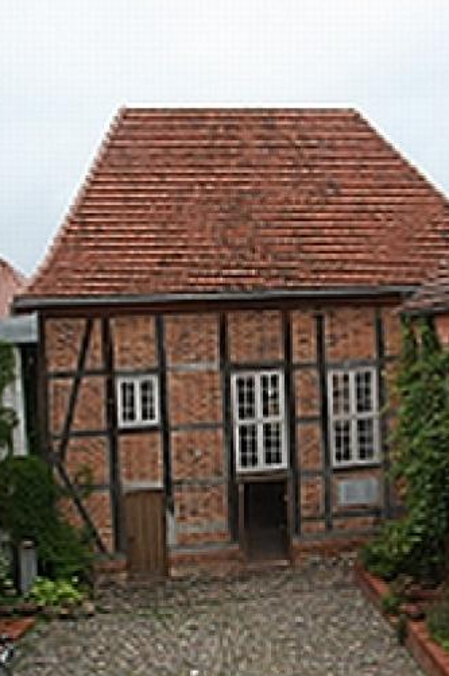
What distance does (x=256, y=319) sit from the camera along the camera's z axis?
643 inches

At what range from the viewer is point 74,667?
1172cm

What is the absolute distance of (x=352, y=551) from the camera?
16.6 metres

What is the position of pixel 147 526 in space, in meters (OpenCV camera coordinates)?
(-1.16, 2.84, 16.18)

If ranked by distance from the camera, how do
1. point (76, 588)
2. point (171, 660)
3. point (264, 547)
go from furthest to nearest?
point (264, 547)
point (76, 588)
point (171, 660)

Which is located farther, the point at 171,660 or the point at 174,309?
the point at 174,309

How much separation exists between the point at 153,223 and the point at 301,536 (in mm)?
5345

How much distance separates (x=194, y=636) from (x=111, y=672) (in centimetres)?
161

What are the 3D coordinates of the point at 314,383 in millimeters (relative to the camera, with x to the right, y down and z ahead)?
(1375, 698, 16420)

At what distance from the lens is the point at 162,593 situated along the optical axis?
15.3 metres

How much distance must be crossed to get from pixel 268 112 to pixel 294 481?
21.3ft

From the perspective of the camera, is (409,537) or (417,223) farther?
(417,223)

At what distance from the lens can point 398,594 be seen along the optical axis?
12.9m

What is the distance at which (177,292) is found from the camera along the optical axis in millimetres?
15966

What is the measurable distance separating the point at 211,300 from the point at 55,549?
426 centimetres

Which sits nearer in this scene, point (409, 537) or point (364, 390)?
point (409, 537)

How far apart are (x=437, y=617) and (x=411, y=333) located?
15.3 feet

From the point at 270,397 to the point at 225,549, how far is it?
2411 millimetres

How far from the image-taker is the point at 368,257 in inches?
664

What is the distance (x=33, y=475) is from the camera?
15.2 metres

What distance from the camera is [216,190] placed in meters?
17.4

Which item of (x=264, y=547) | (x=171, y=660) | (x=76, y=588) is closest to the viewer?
(x=171, y=660)

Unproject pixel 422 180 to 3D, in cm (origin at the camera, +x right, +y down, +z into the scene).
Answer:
(342, -271, 1871)
